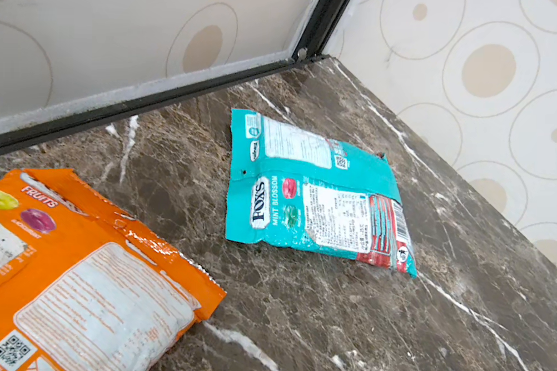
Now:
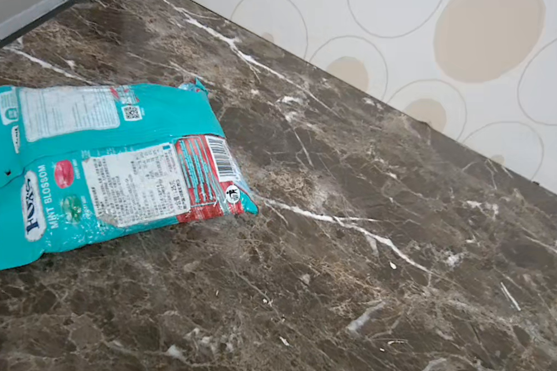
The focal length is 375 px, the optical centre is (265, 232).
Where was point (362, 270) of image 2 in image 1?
[491, 367]
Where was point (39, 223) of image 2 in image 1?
[264, 217]
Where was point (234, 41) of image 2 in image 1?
[402, 135]
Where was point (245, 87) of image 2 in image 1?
[407, 173]
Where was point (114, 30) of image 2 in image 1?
[318, 96]
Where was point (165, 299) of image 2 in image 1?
[334, 316]
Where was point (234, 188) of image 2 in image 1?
[404, 249]
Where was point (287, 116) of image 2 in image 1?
[438, 210]
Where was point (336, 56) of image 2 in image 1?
[481, 176]
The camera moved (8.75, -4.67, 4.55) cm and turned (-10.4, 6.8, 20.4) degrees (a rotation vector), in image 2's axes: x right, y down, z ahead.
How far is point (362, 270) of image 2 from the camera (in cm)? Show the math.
In image 1: (491, 367)
Lens distortion: small, but non-square pixels can throw off triangulation
Estimated depth: about 29.6 cm
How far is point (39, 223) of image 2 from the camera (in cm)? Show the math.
In image 1: (264, 217)
Lens distortion: small
With the camera's turn undone = (264, 217) rotated by (10.4, -6.8, -20.4) degrees = (202, 158)
Shift in x = 202 - 39 = 163 px
Pixels from centre = 202 - 265 = -63 px
Depth = (focal length * move right - pixels from centre * move ahead) / shift = (375 * 8.75 - (-63) * 4.55) / 163 = (3281.25 - (-286.65)) / 163 = 3567.9 / 163 = 21.9 cm
